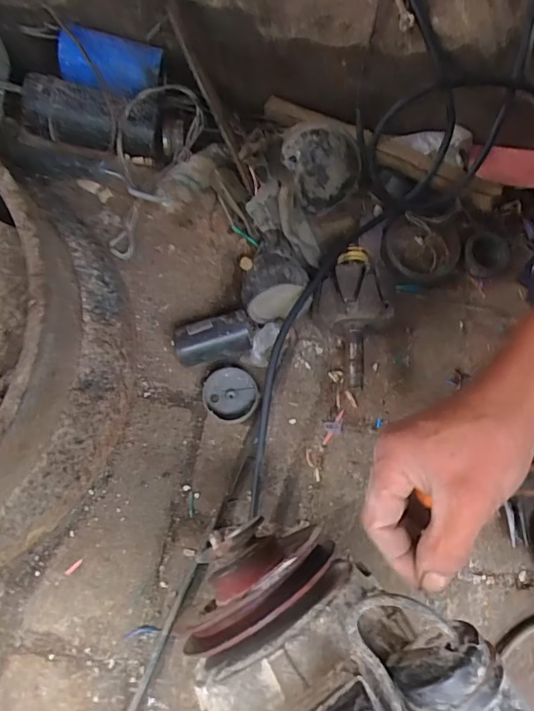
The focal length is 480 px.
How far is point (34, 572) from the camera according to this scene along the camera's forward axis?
45.0cm

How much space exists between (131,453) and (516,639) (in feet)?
1.31

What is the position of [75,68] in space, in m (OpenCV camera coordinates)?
(-0.186, -0.279, 0.467)

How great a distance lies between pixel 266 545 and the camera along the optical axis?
356 mm

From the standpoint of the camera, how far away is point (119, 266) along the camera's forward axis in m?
0.53

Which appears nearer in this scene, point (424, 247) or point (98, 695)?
point (98, 695)

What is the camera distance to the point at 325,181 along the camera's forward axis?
457mm

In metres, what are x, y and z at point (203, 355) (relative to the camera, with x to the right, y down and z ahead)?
(-0.062, 0.000, 0.470)

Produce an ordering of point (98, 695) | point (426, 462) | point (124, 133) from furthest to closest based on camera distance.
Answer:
point (124, 133), point (98, 695), point (426, 462)

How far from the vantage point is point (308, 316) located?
1.641 feet

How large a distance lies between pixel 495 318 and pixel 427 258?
97 mm

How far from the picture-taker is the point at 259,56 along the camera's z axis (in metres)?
0.48

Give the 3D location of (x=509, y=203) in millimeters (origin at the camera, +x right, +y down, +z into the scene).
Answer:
(266, -167, 528)

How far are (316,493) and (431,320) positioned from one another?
218 mm

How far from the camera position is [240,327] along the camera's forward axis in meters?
0.47

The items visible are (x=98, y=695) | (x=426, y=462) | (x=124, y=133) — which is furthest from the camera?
(x=124, y=133)

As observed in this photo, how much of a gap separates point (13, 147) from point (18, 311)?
25.5 centimetres

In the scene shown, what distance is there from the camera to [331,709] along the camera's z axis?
0.27 m

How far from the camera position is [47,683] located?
42.8cm

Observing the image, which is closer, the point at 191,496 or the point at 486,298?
the point at 191,496

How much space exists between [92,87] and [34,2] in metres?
0.09

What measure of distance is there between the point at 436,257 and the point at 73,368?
1.271 feet
